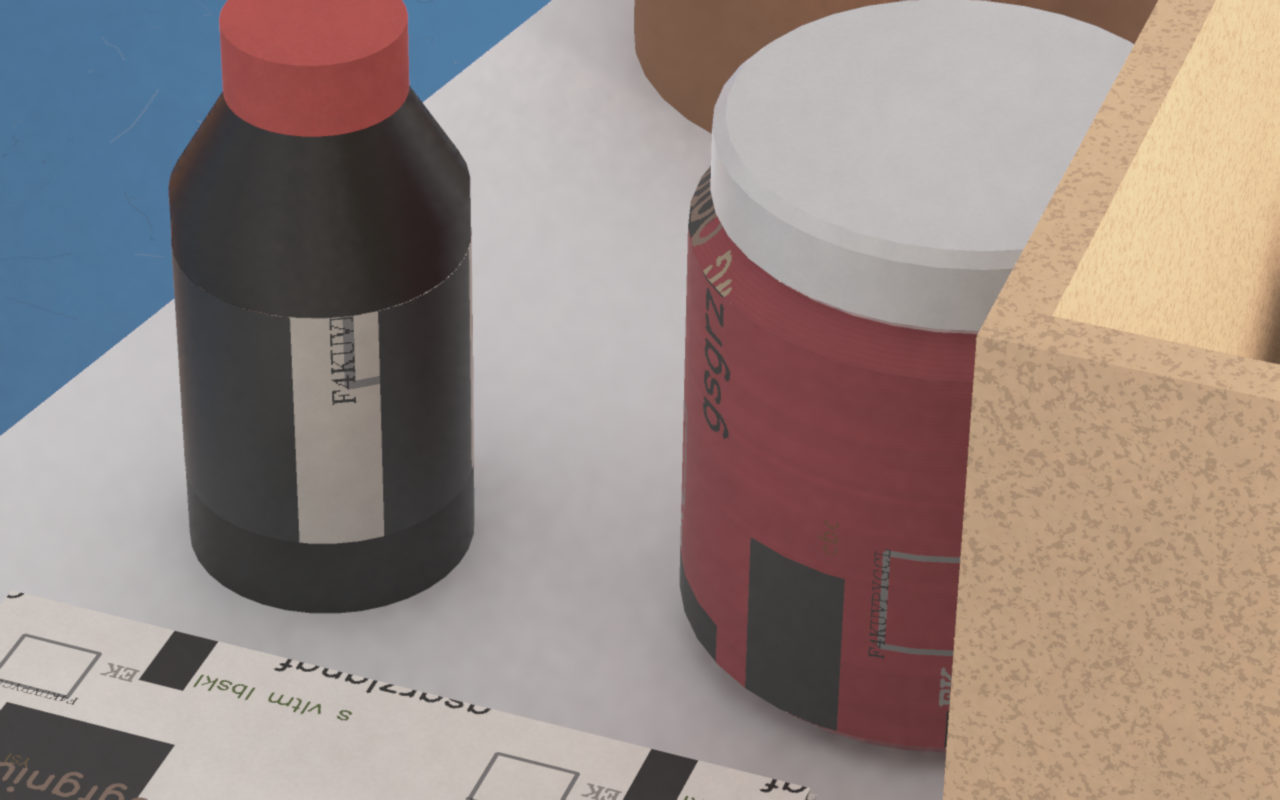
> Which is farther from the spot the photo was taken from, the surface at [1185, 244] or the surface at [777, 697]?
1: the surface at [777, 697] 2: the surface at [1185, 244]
1
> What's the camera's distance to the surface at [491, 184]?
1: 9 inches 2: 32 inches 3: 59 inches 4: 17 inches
2
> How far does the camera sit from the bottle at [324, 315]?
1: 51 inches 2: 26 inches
2
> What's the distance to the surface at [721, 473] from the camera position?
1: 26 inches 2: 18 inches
1
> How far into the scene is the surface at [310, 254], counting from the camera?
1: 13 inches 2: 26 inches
2
